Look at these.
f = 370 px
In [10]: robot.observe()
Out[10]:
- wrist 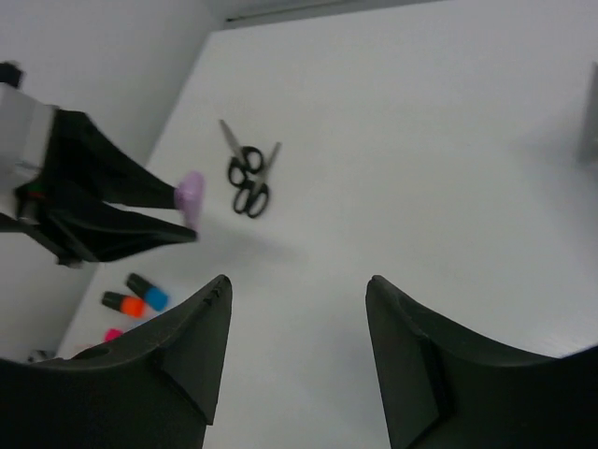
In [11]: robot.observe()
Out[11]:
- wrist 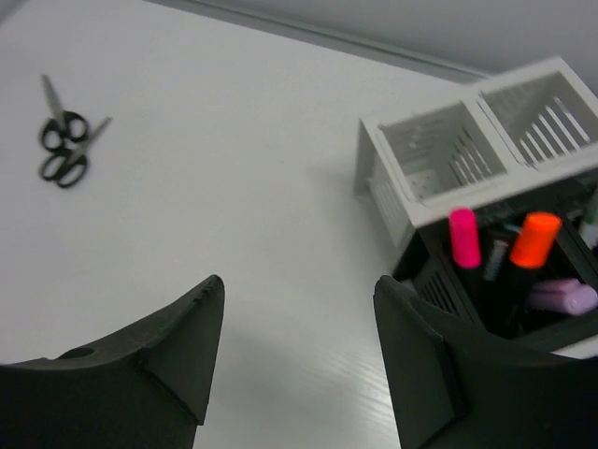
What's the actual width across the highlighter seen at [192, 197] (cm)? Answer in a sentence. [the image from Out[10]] I'd estimate 1.9 cm.
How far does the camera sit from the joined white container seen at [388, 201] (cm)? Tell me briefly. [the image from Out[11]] Around 34.7 cm.
